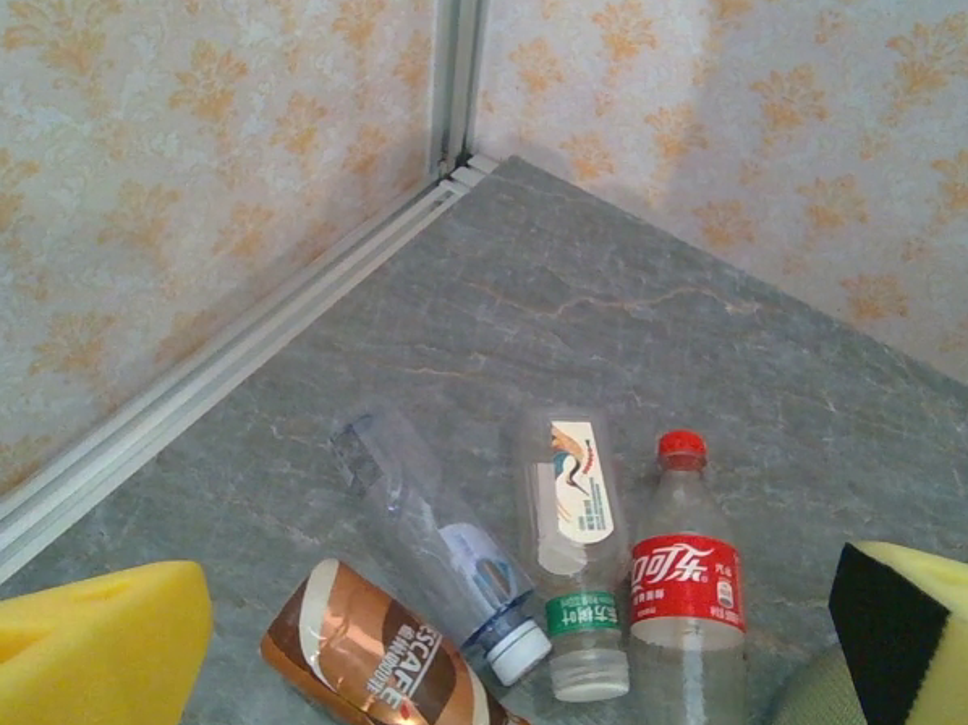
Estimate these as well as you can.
If the white cap @ x=515, y=656 were moved to the other side of the red-capped bottle @ x=688, y=612, which way would it travel in the picture, right or left? -> Right
From the camera's perspective, if the gripper moves sideways to knock the red-capped bottle @ x=688, y=612 aside, is the gripper side closest to the red-capped bottle @ x=688, y=612 its right or left? -> Right
If I drag the red cap @ x=677, y=445 straight away from the white cap @ x=515, y=656, which way does it move in the image, left or right? -> Right
